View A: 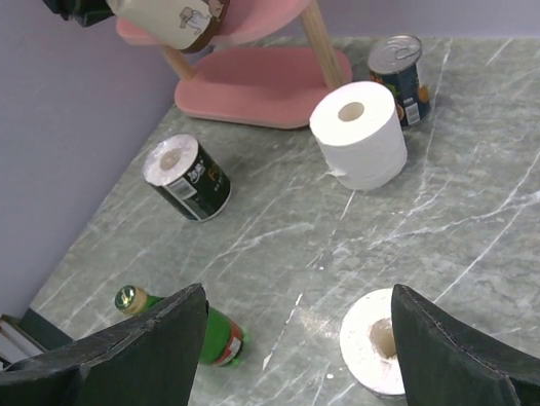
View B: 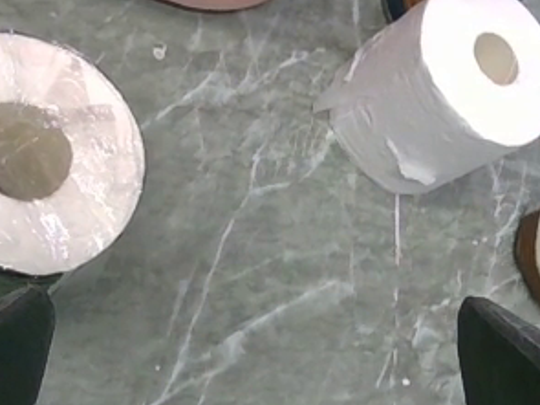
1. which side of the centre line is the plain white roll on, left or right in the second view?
right
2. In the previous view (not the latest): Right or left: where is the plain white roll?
right
